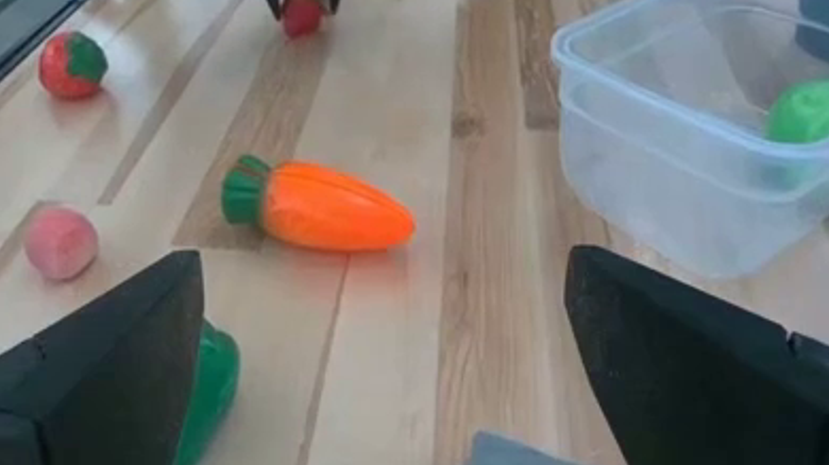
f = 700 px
Q: Along the image's horizontal, which way should someone push the green ball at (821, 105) to move it toward the strawberry at (307, 3), right or left?
A: left
Q: If you nudge a selection box from the orange carrot to the green ball on this image using arrow keys, do you press right or left?
A: right
Q: In a y-up frame laid over the photo, is the y component of the offset vector from the strawberry at (307, 3) toward the orange carrot negative or positive?
A: negative
